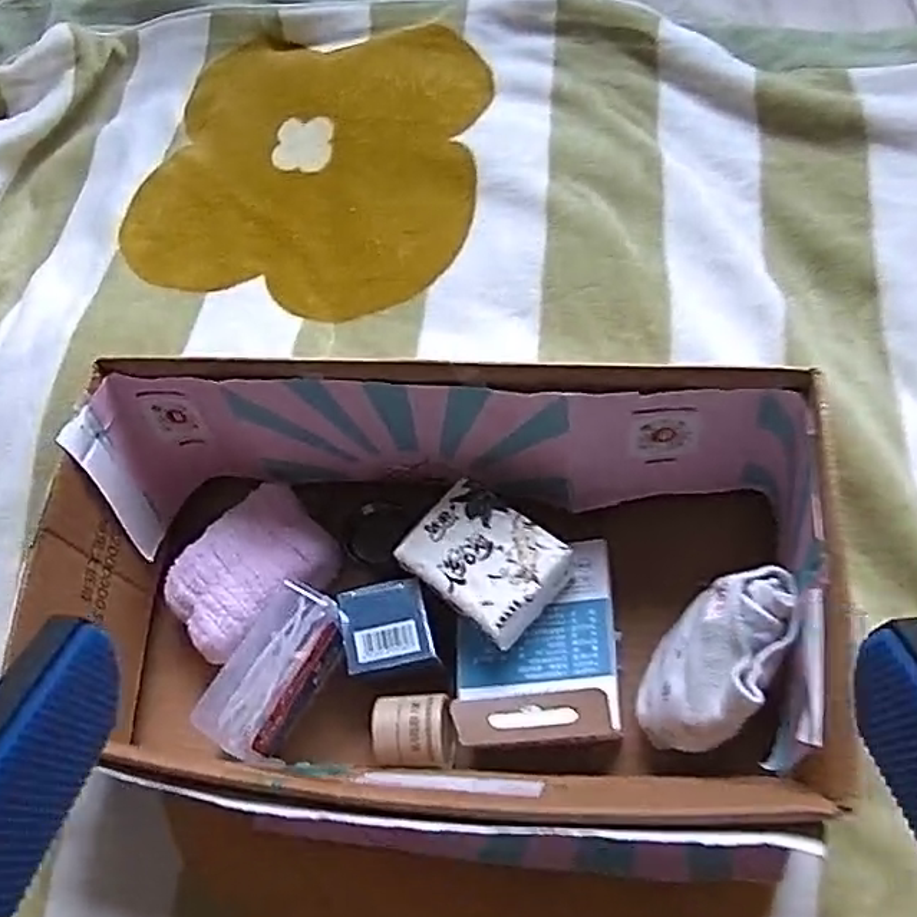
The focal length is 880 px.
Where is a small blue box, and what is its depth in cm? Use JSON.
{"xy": [386, 627], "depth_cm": 36.1}
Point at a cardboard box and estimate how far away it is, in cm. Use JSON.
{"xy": [696, 472], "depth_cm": 38.7}
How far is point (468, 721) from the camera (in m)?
0.334
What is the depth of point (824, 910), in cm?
28.9
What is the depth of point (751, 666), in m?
0.308
